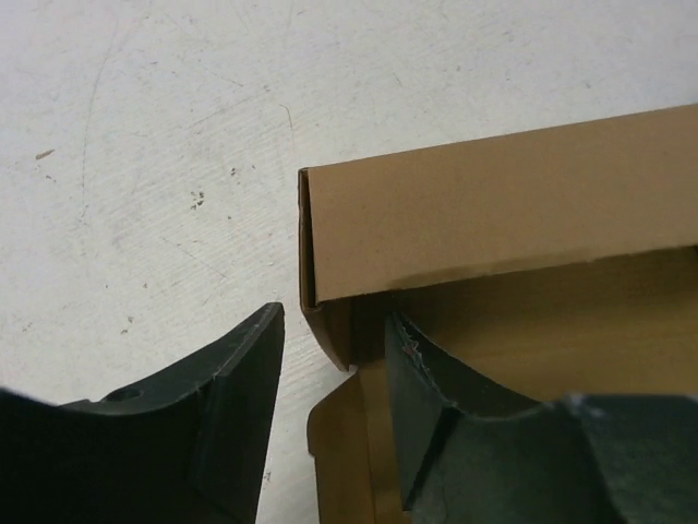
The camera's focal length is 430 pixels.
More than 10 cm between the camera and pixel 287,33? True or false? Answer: True
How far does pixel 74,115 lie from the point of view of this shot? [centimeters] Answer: 27.4 cm
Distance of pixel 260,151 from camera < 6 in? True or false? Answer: False
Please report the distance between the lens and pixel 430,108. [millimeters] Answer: 245 mm
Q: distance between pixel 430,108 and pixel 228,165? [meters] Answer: 0.121 m
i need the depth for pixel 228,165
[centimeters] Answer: 25.0 cm
